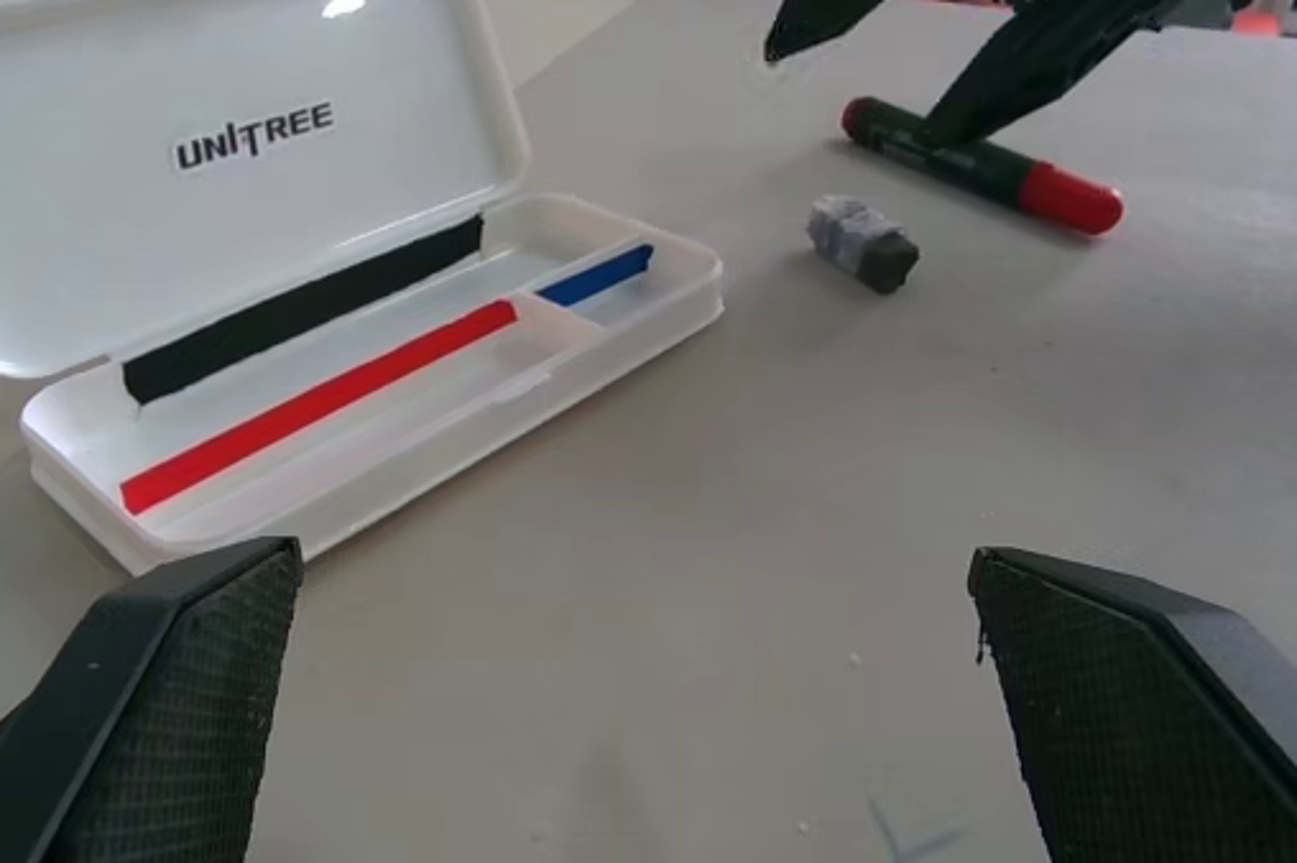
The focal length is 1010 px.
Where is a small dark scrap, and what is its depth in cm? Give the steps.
Location: (859, 241)
Edge pixels: (843, 268), (878, 212)
Apparent size = sqrt((878 - 843)^2 + (268 - 212)^2) = 66 px
Physical size ≈ 2.3 cm
Depth = focal length * physical size / apparent size = 1010 * 2.3 / 66 = 35.2 cm
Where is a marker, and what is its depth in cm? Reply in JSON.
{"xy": [994, 172], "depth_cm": 39.7}
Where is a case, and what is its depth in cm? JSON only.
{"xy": [177, 167], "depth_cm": 28.1}
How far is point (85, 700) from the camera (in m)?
0.066
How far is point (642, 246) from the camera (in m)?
0.341
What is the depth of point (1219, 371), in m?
0.305
